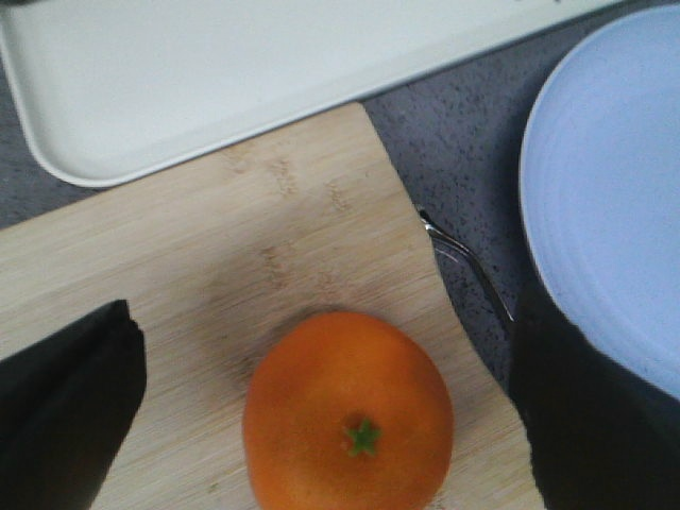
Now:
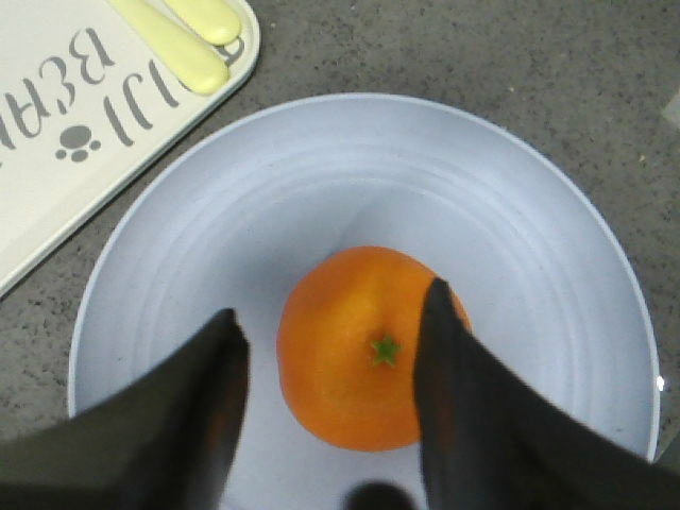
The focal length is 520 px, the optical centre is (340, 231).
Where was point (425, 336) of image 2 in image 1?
on the gripper
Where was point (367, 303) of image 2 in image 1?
moved
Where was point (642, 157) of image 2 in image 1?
out of view
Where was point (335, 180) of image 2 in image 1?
out of view
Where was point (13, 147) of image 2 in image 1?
out of view
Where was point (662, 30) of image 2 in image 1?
out of view
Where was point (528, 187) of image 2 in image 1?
out of view
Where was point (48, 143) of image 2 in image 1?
out of view
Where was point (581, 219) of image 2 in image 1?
out of view
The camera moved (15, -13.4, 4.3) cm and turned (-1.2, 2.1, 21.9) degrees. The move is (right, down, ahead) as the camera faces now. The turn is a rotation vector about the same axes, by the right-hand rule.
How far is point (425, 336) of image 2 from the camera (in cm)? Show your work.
In image 1: it moves with the camera, so can't triangulate
Depth ≈ 12.1 cm
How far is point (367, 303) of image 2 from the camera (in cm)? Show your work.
In image 1: it moved, so can't triangulate
Depth ≈ 17.3 cm
